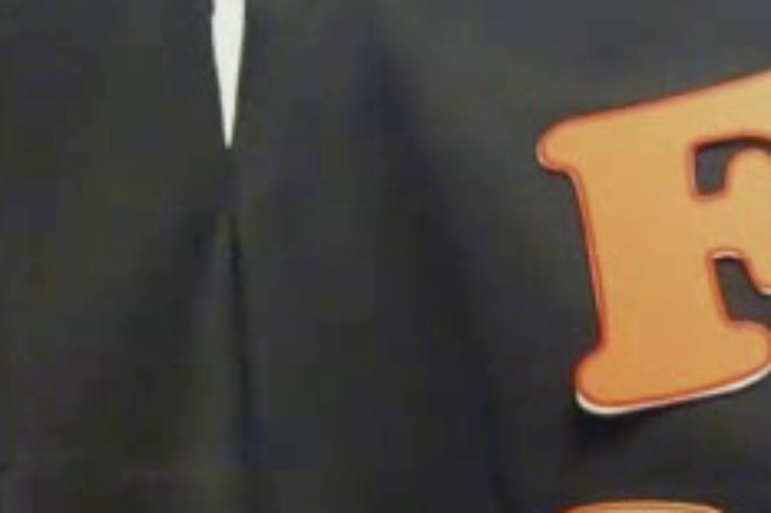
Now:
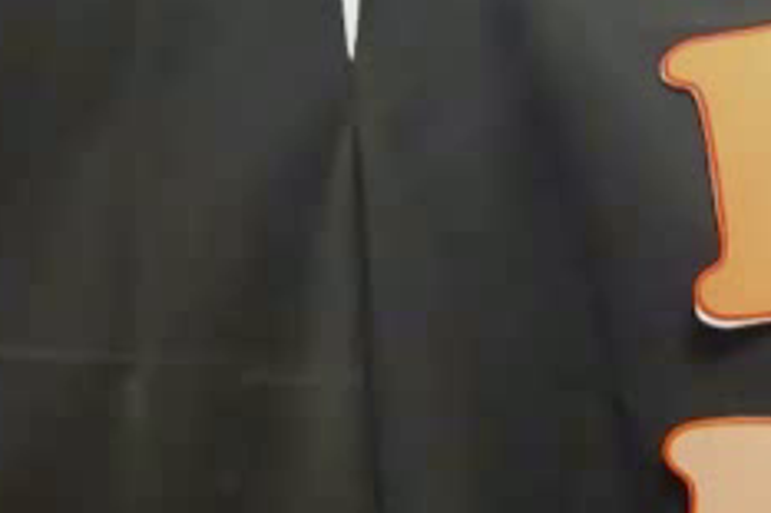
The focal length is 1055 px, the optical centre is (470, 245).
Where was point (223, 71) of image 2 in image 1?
[94, 160]
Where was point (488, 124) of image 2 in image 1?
[365, 207]
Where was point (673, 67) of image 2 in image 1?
[551, 150]
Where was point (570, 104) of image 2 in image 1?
[451, 189]
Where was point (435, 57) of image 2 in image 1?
[313, 144]
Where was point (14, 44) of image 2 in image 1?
out of view
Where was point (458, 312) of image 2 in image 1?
[339, 399]
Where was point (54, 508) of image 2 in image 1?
out of view
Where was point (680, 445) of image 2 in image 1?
out of view
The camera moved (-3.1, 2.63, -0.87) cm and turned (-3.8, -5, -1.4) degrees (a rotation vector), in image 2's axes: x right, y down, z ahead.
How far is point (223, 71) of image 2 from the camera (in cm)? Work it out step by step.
In image 1: (94, 160)
Lens distortion: too large to triangulate
Depth ≈ 94.5 cm
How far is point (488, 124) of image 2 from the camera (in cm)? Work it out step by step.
In image 1: (365, 207)
Lens distortion: too large to triangulate
Depth ≈ 110.5 cm
